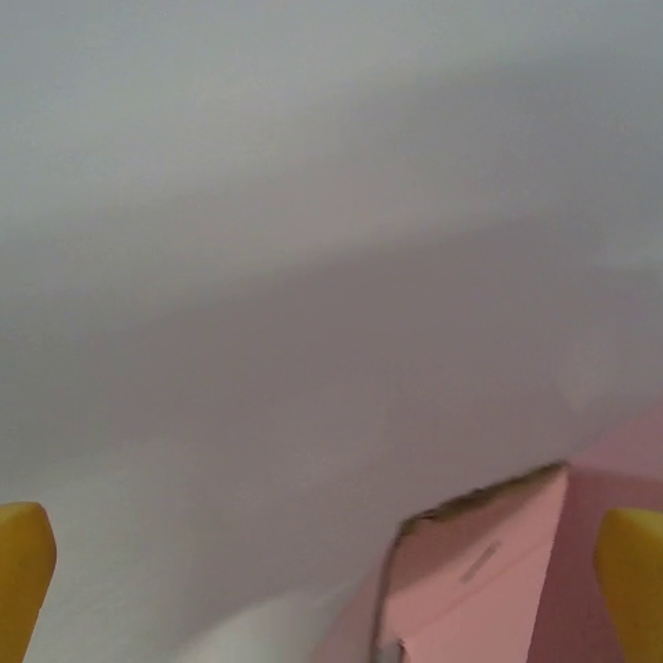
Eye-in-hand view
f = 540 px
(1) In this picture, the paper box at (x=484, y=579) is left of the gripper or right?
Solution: right
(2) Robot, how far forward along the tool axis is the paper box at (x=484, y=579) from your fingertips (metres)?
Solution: 0.081
